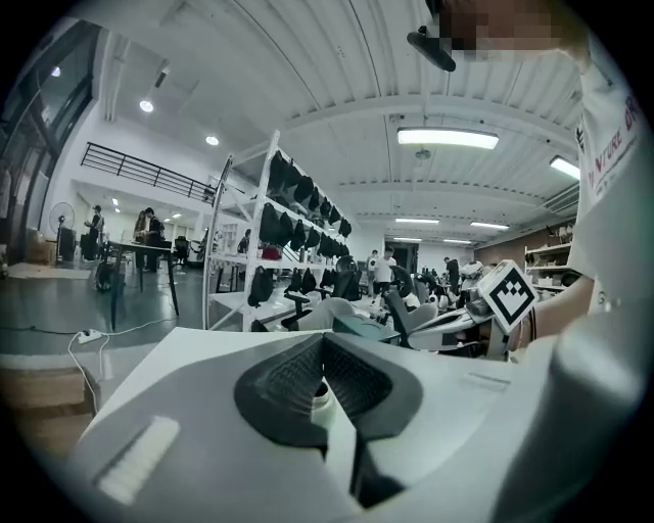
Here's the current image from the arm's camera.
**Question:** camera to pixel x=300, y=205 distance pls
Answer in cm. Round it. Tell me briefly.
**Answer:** The estimated depth of pixel x=300, y=205 from the camera is 169 centimetres.

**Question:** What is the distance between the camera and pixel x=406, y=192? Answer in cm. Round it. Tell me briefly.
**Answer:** The z-distance from the camera to pixel x=406, y=192 is 307 centimetres.

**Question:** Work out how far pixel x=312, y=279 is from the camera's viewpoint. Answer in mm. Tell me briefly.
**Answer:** The range from the camera to pixel x=312, y=279 is 1519 millimetres.

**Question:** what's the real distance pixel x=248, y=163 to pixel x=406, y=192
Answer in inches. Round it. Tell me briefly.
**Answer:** Going straight from pixel x=248, y=163 to pixel x=406, y=192 covers 127 inches.

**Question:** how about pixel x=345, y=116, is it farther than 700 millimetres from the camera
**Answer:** yes

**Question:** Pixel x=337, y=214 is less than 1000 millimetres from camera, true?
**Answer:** no

